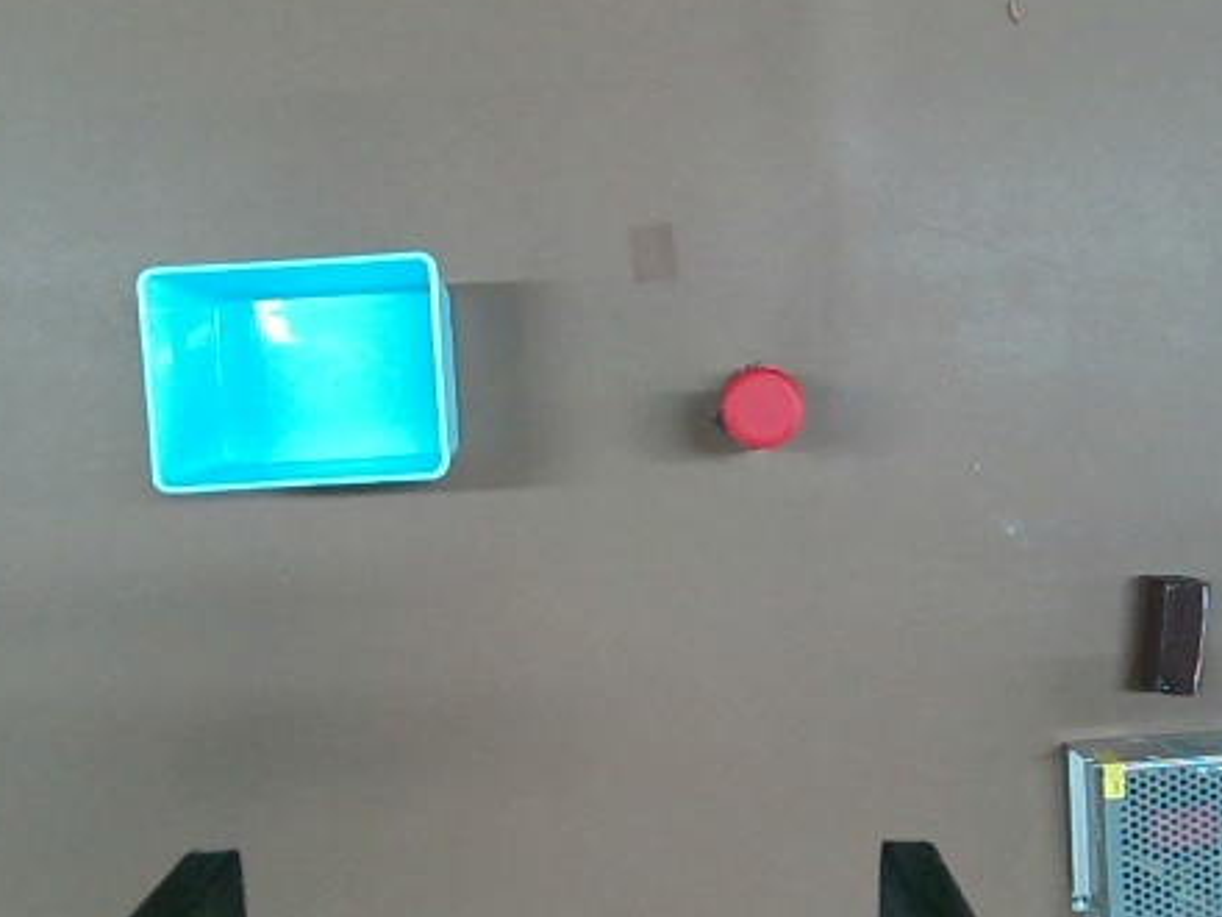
| the red button distance to camera | 20 inches |
